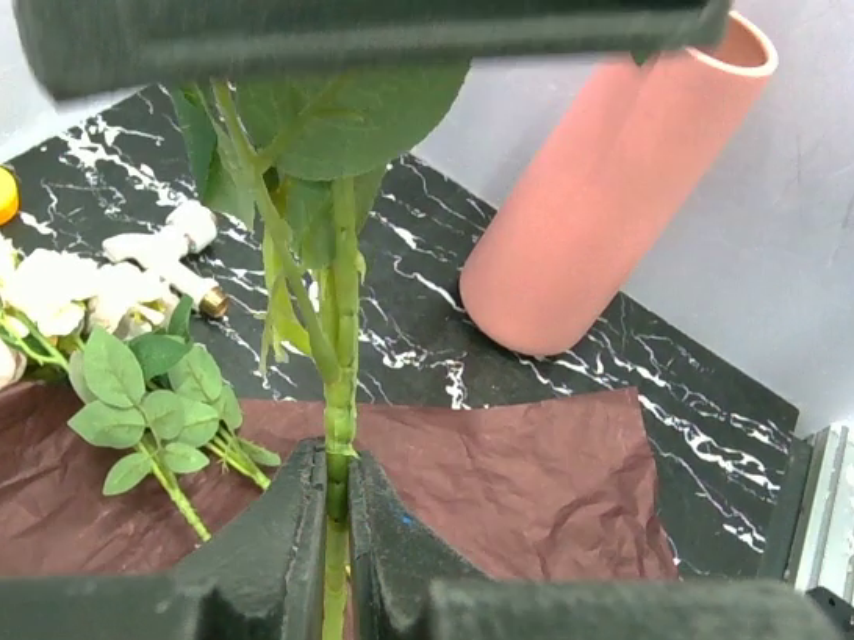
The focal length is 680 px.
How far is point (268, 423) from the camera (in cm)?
49.7
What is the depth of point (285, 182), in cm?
10.9
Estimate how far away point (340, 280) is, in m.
0.119
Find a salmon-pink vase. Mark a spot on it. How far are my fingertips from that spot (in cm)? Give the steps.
Where the fingertips would meet: at (336, 462), depth ≈ 14.9 cm
Salmon-pink vase: at (648, 125), depth ≈ 41.9 cm
Ahead = object depth − fingertip depth = 41.9 − 14.9 = 27.0 cm
Right of the fingertips ≈ 19.0 cm
Down from the fingertips ≈ -17.7 cm
Total distance = √(ahead² + right² + down²) = √(27.0² + 19.0² + (-17.7)²) = 37.5 cm
